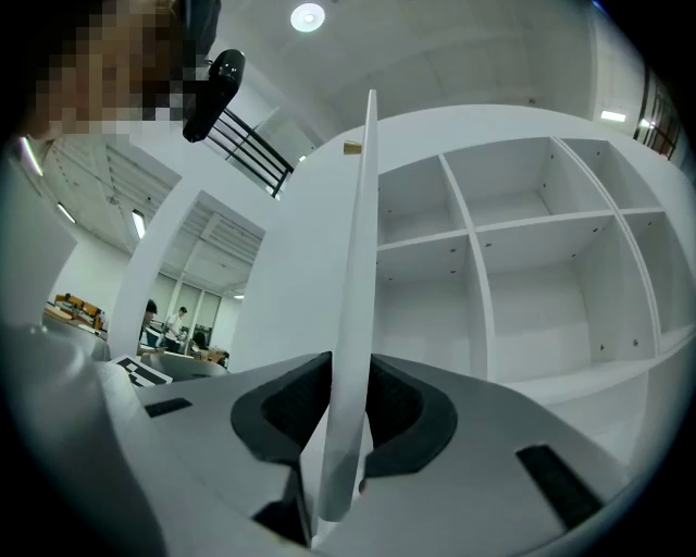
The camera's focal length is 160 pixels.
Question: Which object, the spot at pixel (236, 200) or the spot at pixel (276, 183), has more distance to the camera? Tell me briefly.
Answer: I think the spot at pixel (276, 183).

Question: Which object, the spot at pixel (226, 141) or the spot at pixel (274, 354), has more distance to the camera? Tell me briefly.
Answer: I think the spot at pixel (226, 141).

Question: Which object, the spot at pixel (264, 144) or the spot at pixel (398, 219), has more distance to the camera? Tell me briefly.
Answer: I think the spot at pixel (264, 144).

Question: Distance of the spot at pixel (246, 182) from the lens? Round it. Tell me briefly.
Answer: It's 138 centimetres away.

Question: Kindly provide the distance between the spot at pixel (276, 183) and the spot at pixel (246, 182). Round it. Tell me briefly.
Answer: 66 centimetres

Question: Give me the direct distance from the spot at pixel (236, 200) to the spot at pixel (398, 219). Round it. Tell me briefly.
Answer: About 152 centimetres apart.

